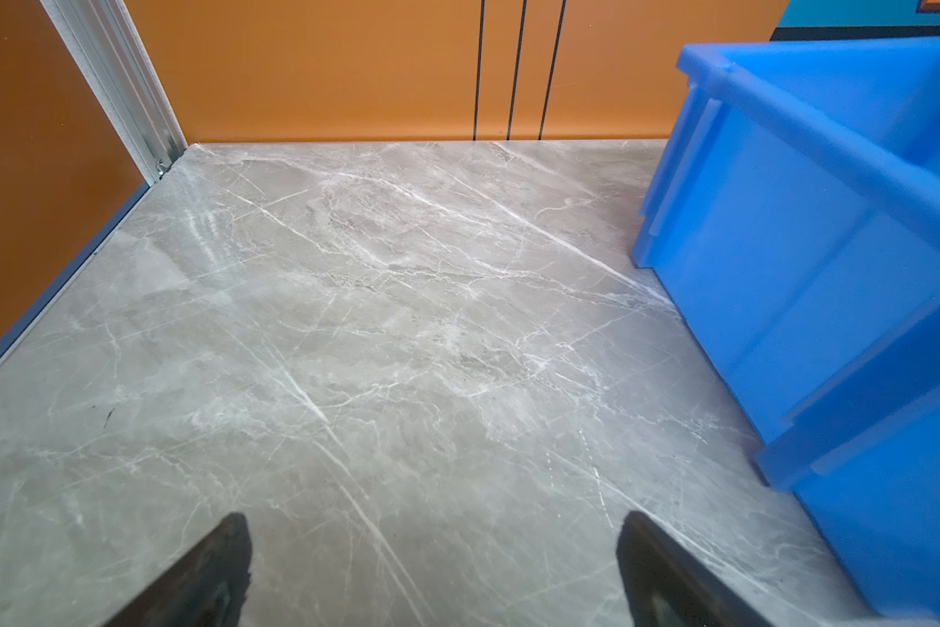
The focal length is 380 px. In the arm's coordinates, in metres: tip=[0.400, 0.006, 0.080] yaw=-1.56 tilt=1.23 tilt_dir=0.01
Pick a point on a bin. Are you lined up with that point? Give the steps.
Bin: at (814, 242)
Where the gripper would land if lowered vertically: (436, 598)
Offset right in the image ≈ 0.144 m
Offset up in the image ≈ 0.089 m
Image right, in the arm's axes = (cos(yaw), sin(yaw)) = (cos(-1.56), sin(-1.56)) = (0.011, -1.000)
Image up, in the arm's axes = (-sin(yaw), cos(yaw)) = (1.000, 0.011)
Move = offset right × image right + offset up × image up = 0.144 × (0.011, -1.000) + 0.089 × (1.000, 0.011) = (0.091, -0.143) m
Goal = tip + move = (0.400, 0.006) + (0.091, -0.143) = (0.491, -0.137) m
Length of the move = √(0.091² + (-0.143)²) = 0.169 m
Lined up (within 0.02 m)? 0.169 ≥ 0.02, so no
